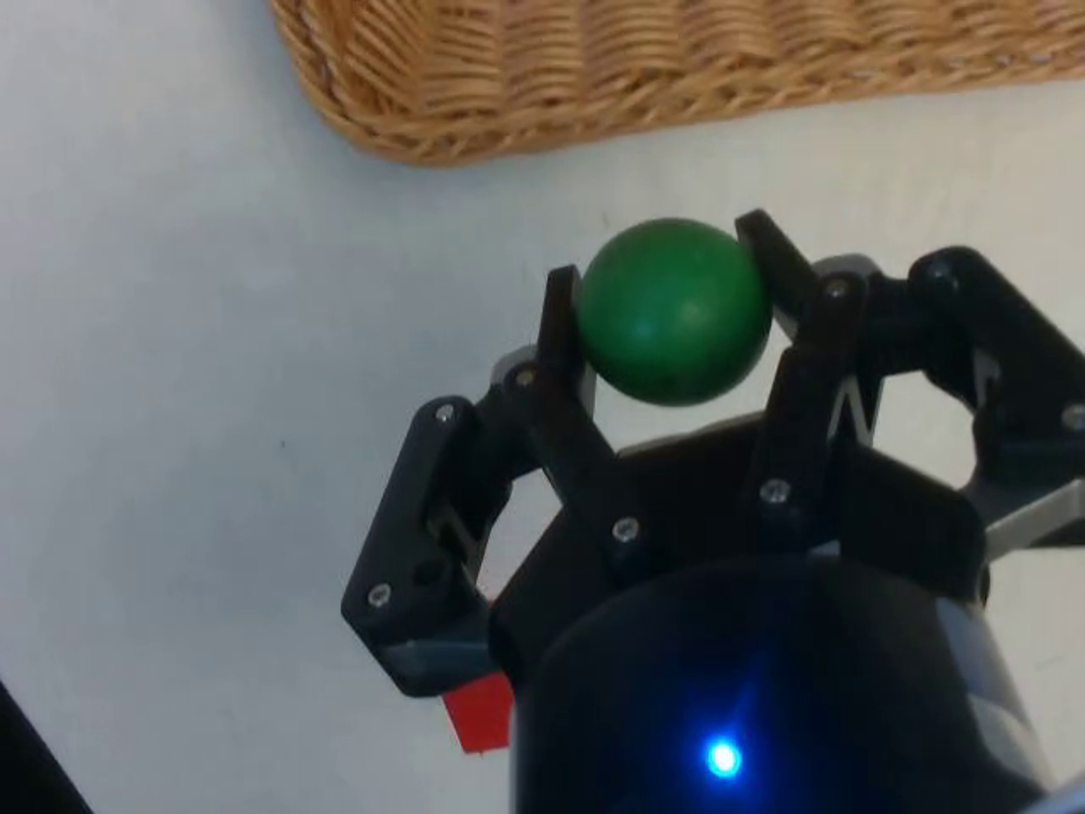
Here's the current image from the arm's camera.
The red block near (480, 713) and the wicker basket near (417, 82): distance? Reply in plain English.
distance from the red block near (480, 713) to the wicker basket near (417, 82) is roughly 11.1 in

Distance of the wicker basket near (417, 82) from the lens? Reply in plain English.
Along the camera's viewing axis, the wicker basket near (417, 82) is 12.1 in out.

